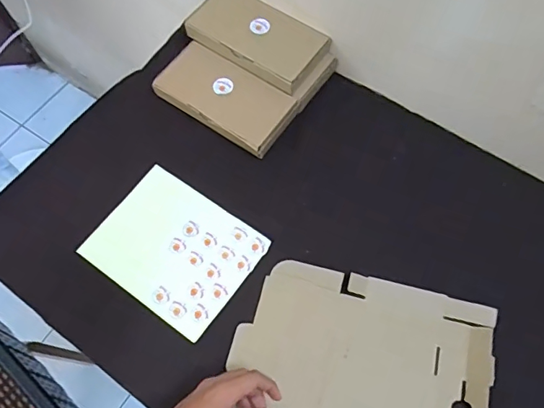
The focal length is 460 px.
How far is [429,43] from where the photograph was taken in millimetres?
659

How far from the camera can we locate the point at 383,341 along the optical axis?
1.898 ft

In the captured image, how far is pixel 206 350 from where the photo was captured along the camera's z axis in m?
0.57

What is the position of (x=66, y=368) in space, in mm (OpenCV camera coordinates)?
(-583, 465, 1315)

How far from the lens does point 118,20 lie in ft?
4.69

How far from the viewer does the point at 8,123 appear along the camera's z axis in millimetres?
1624

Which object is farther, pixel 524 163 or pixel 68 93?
pixel 68 93

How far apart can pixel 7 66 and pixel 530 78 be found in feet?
5.75

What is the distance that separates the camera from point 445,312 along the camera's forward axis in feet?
1.91

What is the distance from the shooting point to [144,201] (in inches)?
25.98

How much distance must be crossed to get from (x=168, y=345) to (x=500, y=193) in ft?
1.93

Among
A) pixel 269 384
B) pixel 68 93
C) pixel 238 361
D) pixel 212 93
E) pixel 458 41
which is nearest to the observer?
pixel 269 384

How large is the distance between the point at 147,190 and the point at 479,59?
1.606ft

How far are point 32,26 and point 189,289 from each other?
1110 millimetres

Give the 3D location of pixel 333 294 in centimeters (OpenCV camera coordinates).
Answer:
(7.8, 11.6, 59.4)

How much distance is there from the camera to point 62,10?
1.31 meters

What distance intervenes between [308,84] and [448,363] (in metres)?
0.43

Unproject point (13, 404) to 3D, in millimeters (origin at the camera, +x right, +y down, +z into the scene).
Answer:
(-478, 370, 855)

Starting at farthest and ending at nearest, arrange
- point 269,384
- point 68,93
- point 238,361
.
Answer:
point 68,93
point 238,361
point 269,384

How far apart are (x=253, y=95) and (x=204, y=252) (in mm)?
246

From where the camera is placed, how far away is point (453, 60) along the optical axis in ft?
2.10

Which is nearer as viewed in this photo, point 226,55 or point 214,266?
point 214,266
